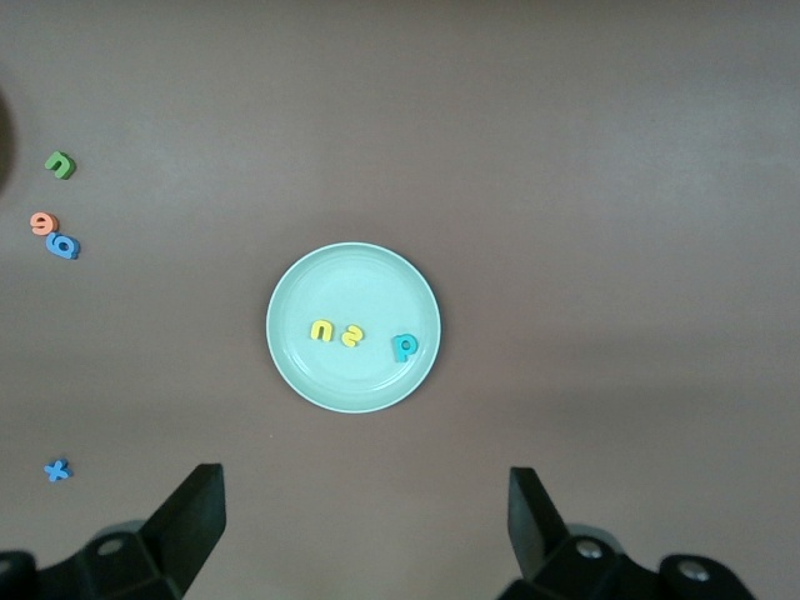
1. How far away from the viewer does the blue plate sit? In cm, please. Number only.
57.1
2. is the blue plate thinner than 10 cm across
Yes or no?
no
